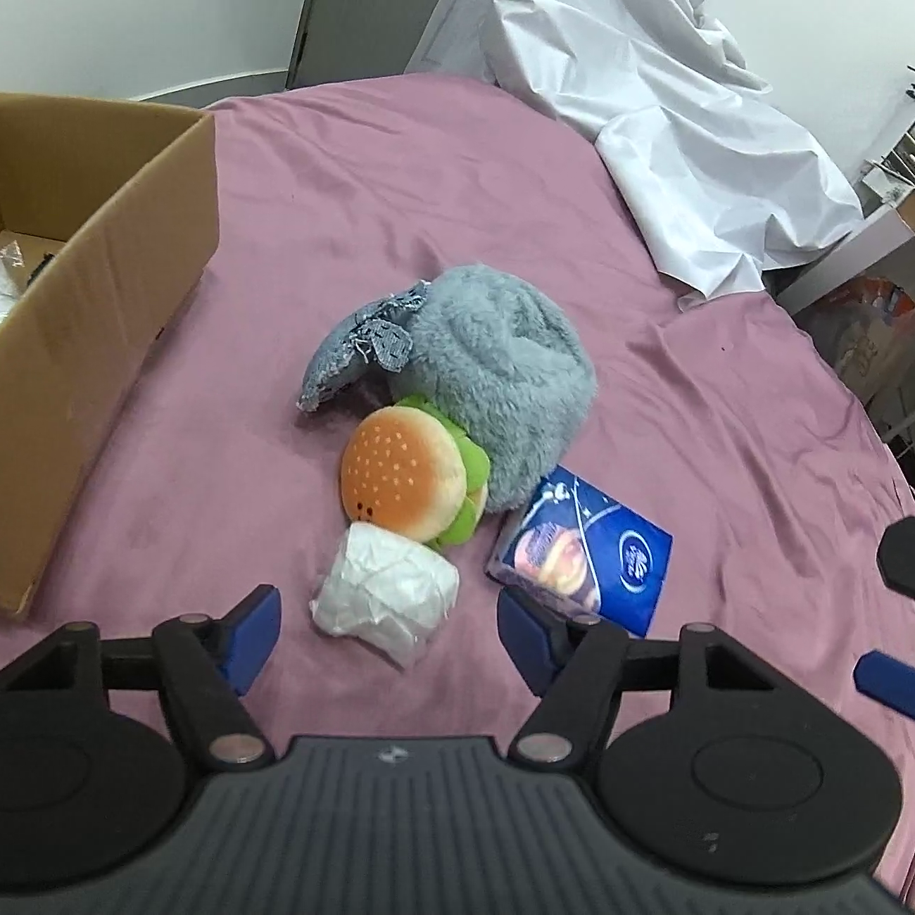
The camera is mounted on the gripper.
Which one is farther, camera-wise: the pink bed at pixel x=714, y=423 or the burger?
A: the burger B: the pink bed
B
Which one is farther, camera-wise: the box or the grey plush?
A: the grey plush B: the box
A
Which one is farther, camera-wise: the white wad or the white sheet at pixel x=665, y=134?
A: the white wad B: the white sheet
B
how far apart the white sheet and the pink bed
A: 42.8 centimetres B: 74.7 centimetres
A
